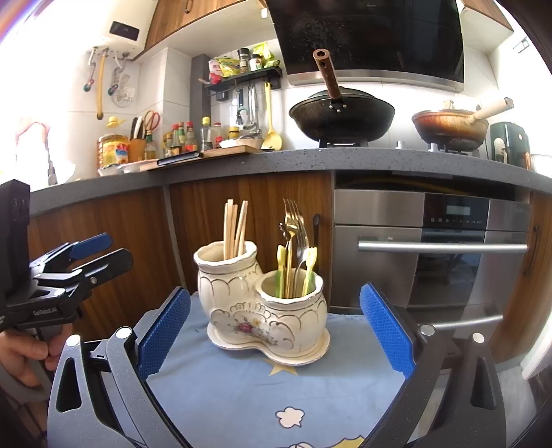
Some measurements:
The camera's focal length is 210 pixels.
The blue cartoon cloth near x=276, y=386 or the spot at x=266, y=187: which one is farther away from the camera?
The spot at x=266, y=187 is more distant.
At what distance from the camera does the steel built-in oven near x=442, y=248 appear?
Roughly 0.331 m.
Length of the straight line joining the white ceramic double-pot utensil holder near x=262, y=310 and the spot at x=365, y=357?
Looks like 0.166 m.
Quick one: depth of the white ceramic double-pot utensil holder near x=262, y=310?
The white ceramic double-pot utensil holder near x=262, y=310 sits about 0.231 m away.
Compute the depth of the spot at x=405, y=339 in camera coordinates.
Estimated at 0.062 m.
